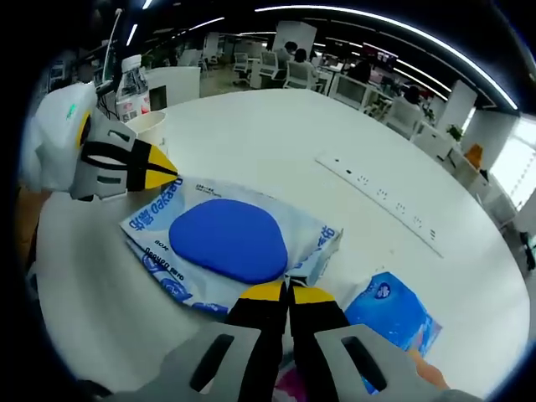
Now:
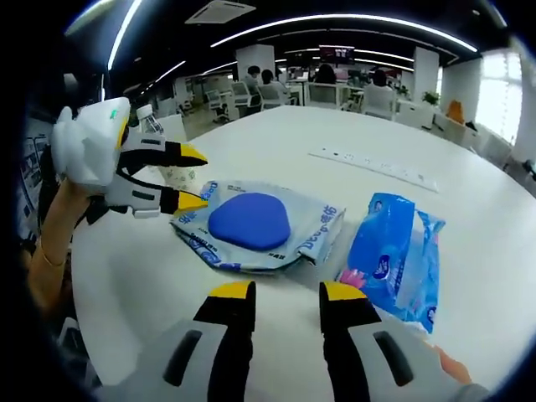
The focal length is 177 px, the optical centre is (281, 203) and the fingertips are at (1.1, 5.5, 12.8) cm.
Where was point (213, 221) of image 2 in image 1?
[176, 234]
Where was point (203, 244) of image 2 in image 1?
[164, 268]
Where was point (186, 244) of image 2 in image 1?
[139, 261]
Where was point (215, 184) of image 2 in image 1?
[180, 180]
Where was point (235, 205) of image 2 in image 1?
[207, 214]
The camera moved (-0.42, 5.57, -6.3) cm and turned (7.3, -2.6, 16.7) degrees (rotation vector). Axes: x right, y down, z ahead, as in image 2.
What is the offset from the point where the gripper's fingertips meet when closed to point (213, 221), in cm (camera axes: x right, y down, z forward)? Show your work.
Same point in image 1: (176, 234)
Lens distortion: too large to triangulate
Depth ≈ 21.4 cm
Right of the camera ≈ -8.7 cm
Down from the camera ≈ 2.3 cm
Offset = (right, down, depth) - fingertips = (-8.7, 2.3, 21.4) - (1.1, 5.5, 12.8) = (-9.8, -3.2, 8.6) cm
Would closing now pinch that exact spot? no
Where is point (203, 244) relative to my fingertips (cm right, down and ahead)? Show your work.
Same point in image 1: (164, 268)
Lens distortion: too large to triangulate
Depth ≈ 19.0 cm
Right of the camera ≈ -9.2 cm
Down from the camera ≈ 4.9 cm
Offset = (right, down, depth) - fingertips = (-9.2, 4.9, 19.0) - (1.1, 5.5, 12.8) = (-10.3, -0.6, 6.2) cm
Would closing now pinch that exact spot? no
